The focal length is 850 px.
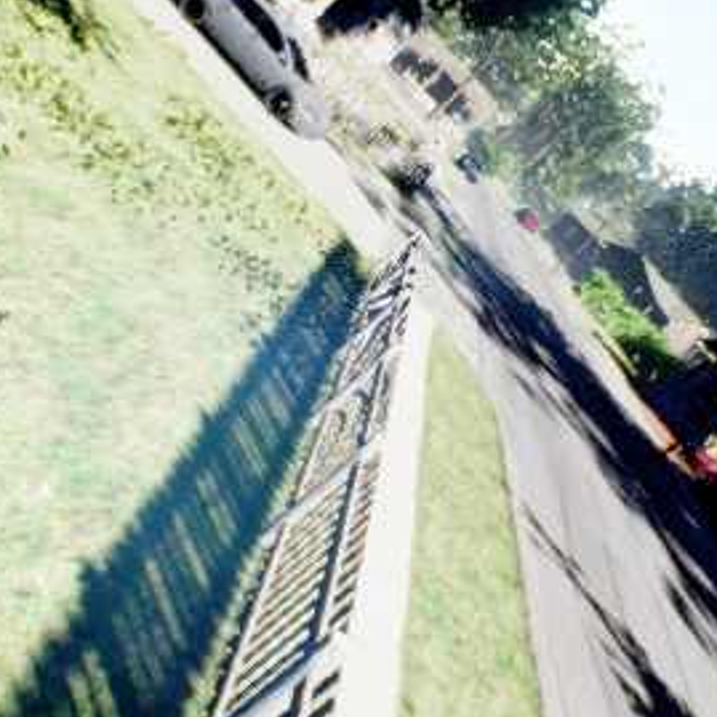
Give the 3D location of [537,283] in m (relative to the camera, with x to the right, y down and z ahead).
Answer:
(9.73, -4.23, 45.41)

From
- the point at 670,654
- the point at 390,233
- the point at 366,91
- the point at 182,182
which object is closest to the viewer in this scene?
the point at 182,182

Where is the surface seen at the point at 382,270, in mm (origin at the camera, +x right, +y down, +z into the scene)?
(486, -1748, 16110)

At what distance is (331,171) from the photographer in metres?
20.9

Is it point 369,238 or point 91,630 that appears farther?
point 369,238

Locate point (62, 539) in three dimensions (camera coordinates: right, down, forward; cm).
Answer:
(-177, 105, 541)

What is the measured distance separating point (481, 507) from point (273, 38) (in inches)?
503

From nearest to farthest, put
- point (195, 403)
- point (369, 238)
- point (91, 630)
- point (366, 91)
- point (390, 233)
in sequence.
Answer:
point (91, 630) < point (195, 403) < point (369, 238) < point (390, 233) < point (366, 91)

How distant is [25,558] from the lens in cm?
509

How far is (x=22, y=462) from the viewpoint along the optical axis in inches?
220

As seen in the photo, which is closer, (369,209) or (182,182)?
(182,182)

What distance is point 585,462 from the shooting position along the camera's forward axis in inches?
797

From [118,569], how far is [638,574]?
43.4 feet

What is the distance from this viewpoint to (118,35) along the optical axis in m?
14.2

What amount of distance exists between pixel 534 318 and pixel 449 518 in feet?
77.0

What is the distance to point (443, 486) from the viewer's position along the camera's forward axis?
1106 cm

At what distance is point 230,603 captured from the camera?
6.26 metres

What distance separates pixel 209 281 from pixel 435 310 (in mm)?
9392

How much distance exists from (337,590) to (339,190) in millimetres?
15831

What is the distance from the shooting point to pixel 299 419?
9290 millimetres

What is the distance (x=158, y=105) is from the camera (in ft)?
43.4

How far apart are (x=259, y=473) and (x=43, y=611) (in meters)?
3.03
